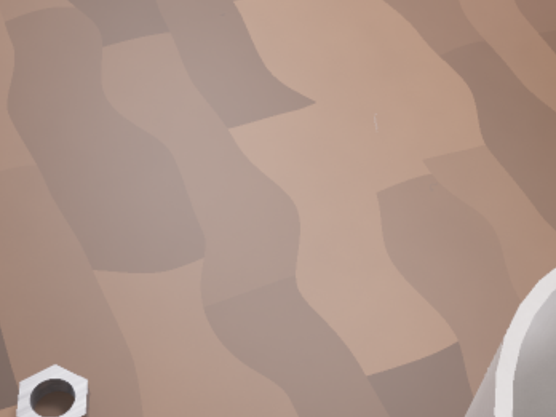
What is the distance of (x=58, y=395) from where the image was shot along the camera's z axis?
0.205 m

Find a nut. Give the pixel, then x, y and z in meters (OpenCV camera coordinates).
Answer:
(48, 385), at (-0.059, 0.046, 0.202)

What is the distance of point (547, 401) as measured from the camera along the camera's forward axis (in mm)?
179

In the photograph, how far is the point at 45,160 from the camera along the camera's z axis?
0.251 meters

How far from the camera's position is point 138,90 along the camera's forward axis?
275 millimetres

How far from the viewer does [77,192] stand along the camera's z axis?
24.5 cm

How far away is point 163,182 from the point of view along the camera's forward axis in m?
0.252

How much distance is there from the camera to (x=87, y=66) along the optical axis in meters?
0.278

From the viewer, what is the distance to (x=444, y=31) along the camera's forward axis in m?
0.319
